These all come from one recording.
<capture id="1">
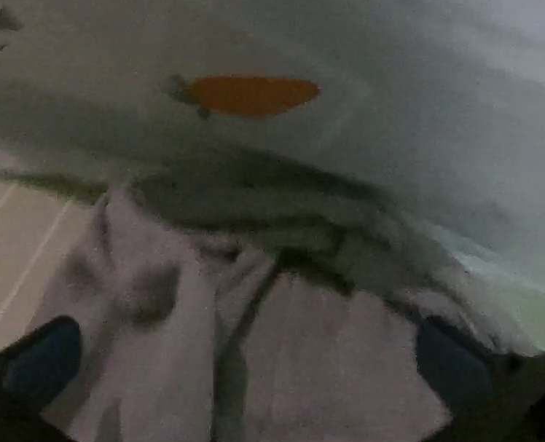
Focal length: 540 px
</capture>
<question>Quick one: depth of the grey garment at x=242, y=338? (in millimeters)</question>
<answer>238</answer>
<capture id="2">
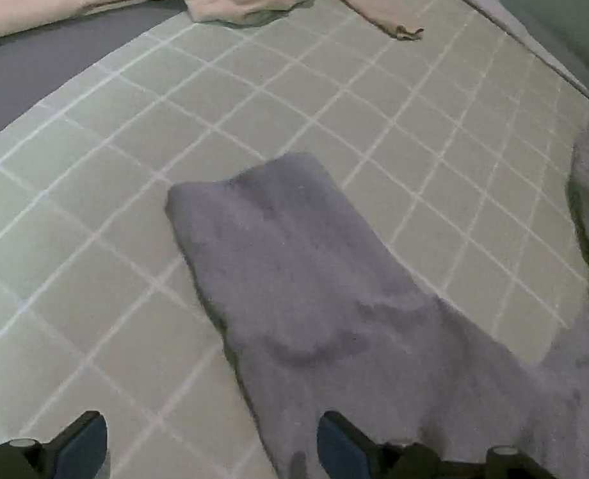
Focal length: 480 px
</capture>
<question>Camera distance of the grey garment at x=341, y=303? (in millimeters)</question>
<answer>219</answer>
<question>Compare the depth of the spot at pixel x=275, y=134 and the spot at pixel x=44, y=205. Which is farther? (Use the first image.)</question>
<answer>spot at pixel x=44, y=205</answer>
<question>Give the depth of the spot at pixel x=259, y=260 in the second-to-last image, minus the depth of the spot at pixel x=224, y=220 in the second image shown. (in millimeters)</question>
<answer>39</answer>
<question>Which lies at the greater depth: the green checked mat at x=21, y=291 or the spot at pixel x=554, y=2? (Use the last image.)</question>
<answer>spot at pixel x=554, y=2</answer>
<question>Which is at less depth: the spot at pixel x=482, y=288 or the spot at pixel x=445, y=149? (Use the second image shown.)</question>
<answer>spot at pixel x=482, y=288</answer>
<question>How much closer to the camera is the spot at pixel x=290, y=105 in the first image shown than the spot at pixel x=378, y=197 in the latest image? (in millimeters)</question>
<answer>35</answer>
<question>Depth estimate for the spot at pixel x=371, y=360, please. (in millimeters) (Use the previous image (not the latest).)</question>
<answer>242</answer>
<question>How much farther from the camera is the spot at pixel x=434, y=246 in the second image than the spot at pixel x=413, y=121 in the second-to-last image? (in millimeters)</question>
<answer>41</answer>
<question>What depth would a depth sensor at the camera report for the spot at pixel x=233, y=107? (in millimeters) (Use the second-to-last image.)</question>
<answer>238</answer>
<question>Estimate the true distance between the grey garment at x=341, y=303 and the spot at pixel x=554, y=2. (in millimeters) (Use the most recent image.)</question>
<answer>427</answer>
